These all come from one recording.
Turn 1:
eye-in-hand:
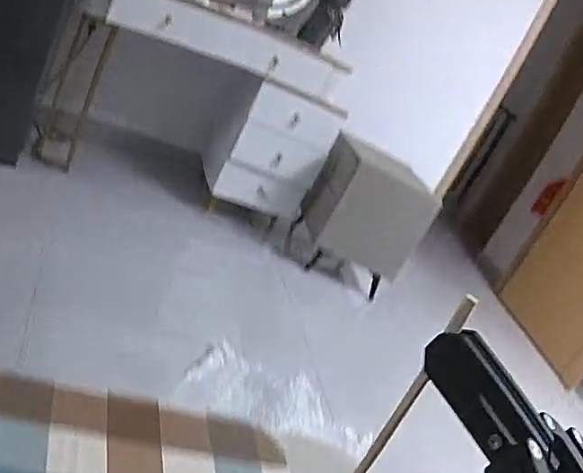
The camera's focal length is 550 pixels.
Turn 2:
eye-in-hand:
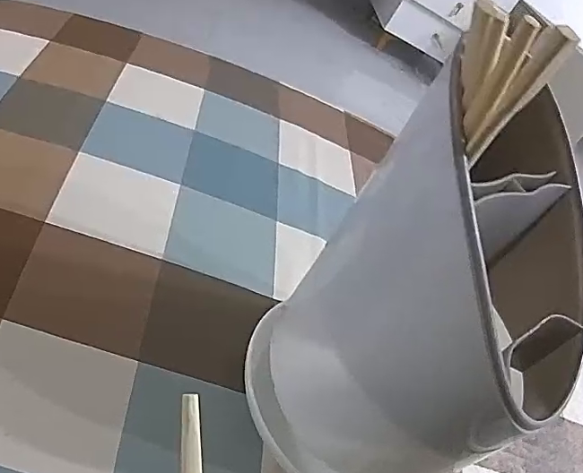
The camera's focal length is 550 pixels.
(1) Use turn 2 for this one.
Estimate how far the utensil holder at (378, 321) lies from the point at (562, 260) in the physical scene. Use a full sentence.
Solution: The actual distance between the point at (562, 260) and the utensil holder at (378, 321) is close to 11 cm.
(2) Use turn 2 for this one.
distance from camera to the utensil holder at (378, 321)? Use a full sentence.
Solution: The distance between the lens and the utensil holder at (378, 321) is 17 cm.
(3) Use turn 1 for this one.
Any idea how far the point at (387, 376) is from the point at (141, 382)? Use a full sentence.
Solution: In the real scene, the point at (387, 376) and the point at (141, 382) are separated by 86 cm, point to point.
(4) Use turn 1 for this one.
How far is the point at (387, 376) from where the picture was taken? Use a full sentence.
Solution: Along the camera's viewing axis, the point at (387, 376) is 171 cm out.
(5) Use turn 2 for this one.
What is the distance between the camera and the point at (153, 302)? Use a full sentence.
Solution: The camera is separated from the point at (153, 302) by 25 cm.
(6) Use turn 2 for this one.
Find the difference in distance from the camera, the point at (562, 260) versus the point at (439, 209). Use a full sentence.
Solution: The depth offset of the point at (562, 260) relative to the point at (439, 209) is 7 cm.
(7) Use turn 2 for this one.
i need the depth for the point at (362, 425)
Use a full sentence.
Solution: The point at (362, 425) lies at roughly 19 cm from the camera.
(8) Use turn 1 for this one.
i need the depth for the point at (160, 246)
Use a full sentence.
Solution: The scene depth at the point at (160, 246) is 171 cm.
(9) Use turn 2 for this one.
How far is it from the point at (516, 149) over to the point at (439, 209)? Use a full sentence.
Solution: The distance from the point at (516, 149) to the point at (439, 209) is 9 cm.
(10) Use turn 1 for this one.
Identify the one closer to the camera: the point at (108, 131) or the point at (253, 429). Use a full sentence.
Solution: Between the point at (253, 429) and the point at (108, 131), the nearer to the camera turns out to be the point at (253, 429).
